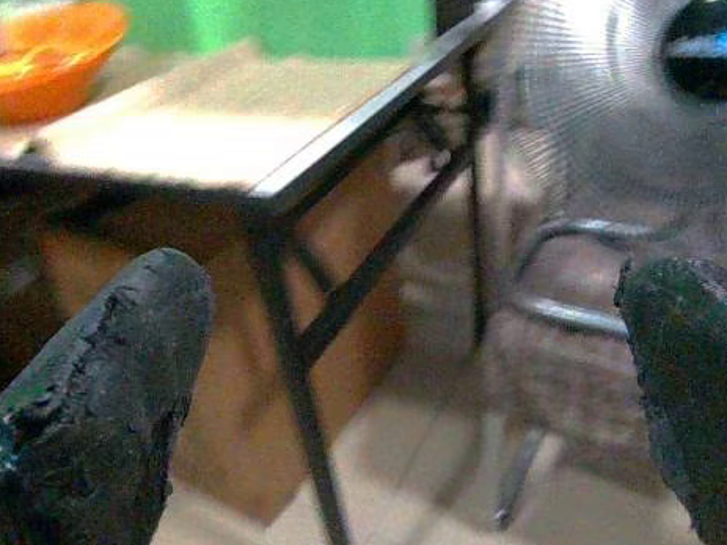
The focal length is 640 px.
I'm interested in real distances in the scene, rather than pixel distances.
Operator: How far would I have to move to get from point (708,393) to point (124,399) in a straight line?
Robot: 6.8cm
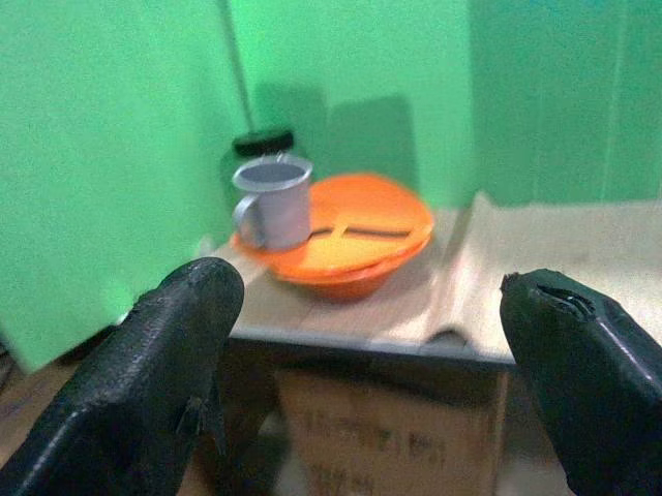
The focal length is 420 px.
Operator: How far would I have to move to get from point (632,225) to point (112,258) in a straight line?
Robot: 60.8cm
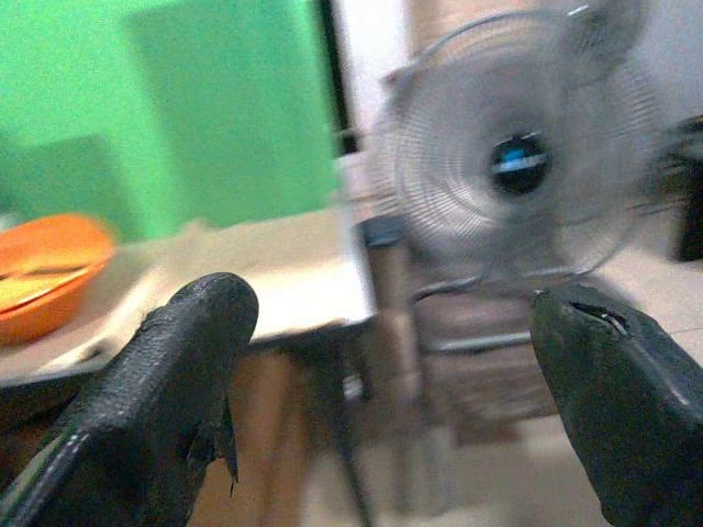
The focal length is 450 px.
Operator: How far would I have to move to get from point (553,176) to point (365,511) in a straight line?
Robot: 56.8cm
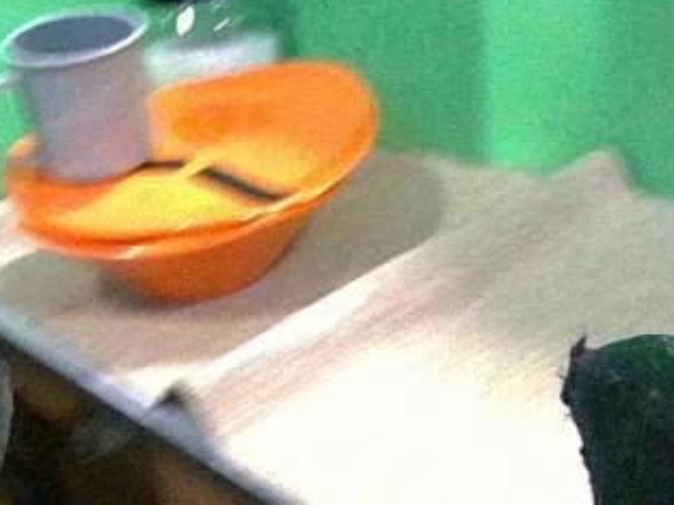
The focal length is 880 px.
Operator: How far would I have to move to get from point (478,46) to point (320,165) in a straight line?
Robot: 15.9cm
